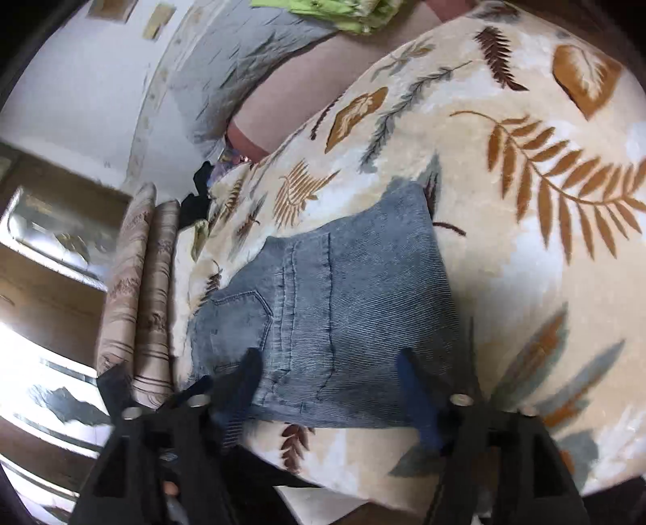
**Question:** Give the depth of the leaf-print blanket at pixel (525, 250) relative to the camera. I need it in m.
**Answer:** 0.114 m

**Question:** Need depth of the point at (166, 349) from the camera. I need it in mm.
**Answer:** 591 mm

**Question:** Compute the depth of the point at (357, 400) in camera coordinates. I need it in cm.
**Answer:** 16.3 cm

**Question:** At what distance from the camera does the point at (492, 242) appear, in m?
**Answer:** 0.132 m

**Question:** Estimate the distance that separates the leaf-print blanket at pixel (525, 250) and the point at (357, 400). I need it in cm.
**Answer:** 15.0 cm

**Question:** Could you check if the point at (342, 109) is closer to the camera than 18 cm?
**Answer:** no

